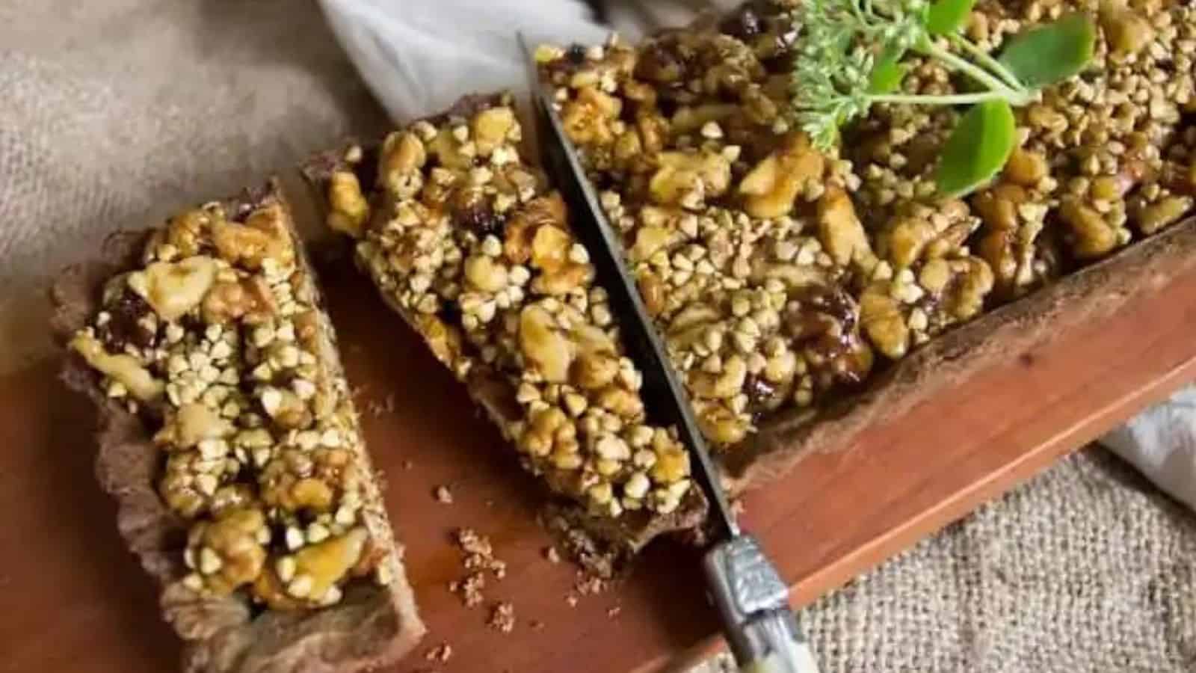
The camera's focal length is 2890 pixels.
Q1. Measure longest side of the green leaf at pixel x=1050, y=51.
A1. That's around 0.026 m.

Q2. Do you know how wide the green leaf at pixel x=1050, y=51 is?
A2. Maybe 0.016 m.

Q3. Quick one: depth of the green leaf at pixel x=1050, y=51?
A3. About 0.793 m from the camera.

